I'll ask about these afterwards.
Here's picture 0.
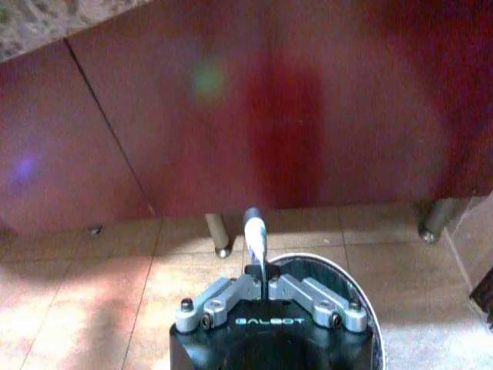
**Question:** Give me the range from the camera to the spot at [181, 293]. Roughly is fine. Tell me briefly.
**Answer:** Roughly 774 mm.

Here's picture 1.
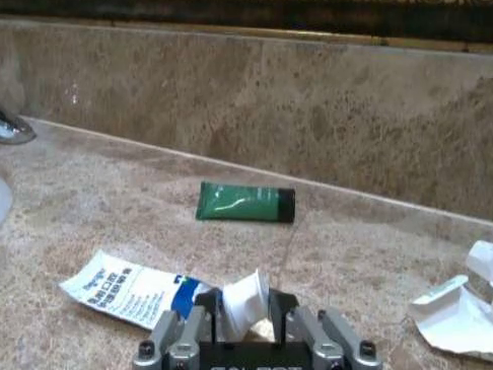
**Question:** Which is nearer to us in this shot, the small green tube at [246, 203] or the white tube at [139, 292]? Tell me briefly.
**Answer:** The white tube is the nearer one.

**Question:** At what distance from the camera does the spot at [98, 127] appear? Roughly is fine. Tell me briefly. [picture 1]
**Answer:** Estimated at 508 mm.

